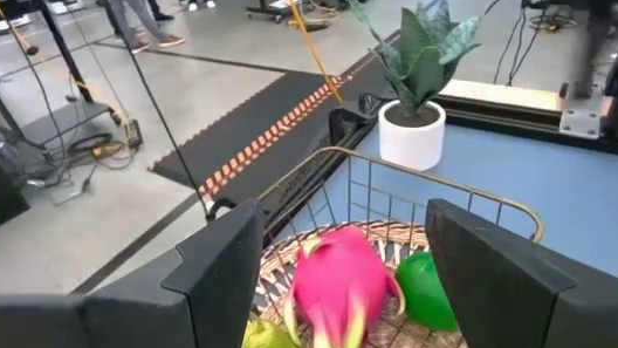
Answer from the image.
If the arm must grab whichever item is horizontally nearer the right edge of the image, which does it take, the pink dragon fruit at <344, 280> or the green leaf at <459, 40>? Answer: the green leaf
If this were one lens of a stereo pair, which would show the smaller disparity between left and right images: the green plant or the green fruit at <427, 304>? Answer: the green plant
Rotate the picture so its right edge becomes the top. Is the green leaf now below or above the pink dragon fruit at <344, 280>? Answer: above
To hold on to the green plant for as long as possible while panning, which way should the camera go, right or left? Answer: right
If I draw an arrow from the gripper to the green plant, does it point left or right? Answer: right
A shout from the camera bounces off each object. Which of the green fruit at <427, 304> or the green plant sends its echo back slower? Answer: the green plant
